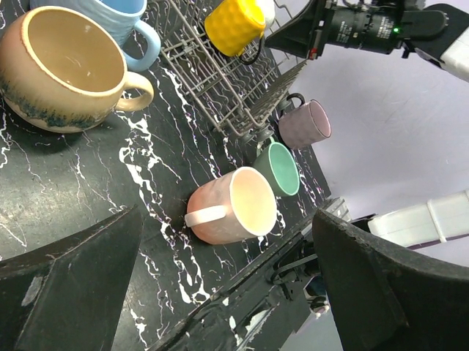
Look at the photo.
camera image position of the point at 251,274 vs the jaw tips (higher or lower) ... lower
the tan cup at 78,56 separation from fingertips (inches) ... 9.6
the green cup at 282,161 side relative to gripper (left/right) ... right
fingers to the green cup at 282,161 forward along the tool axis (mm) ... 277
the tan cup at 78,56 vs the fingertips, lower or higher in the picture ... higher
